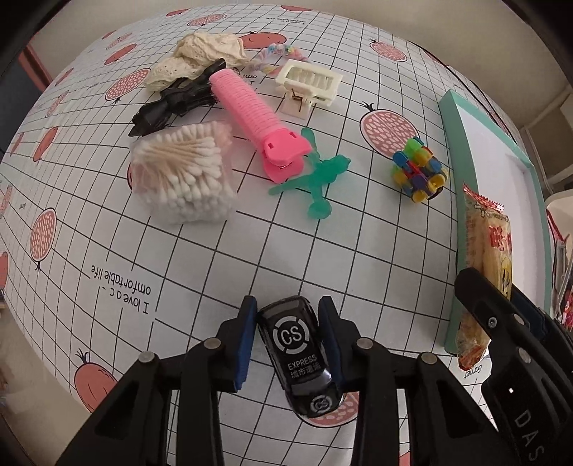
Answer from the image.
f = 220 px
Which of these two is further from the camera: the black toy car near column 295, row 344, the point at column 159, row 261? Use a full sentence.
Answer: Comparing how far the black toy car near column 295, row 344 and the point at column 159, row 261 are from the camera, the farther is the point at column 159, row 261.
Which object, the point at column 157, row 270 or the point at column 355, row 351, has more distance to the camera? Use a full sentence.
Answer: Depth comparison of the point at column 157, row 270 and the point at column 355, row 351: the farther is the point at column 157, row 270.
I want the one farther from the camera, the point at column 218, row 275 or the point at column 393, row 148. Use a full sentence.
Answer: Of the point at column 218, row 275 and the point at column 393, row 148, the one farther from the camera is the point at column 393, row 148.
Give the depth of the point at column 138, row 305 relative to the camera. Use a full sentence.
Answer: The camera sees the point at column 138, row 305 at a depth of 5.0 in.
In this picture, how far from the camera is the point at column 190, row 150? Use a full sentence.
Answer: In camera coordinates, the point at column 190, row 150 has a depth of 4.8 in.
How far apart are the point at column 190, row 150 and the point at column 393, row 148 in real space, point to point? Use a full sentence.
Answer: The point at column 190, row 150 and the point at column 393, row 148 are 6.5 in apart.
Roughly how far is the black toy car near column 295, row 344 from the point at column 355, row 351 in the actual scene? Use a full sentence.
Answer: Measured point to point, the black toy car near column 295, row 344 and the point at column 355, row 351 are 1.4 in apart.
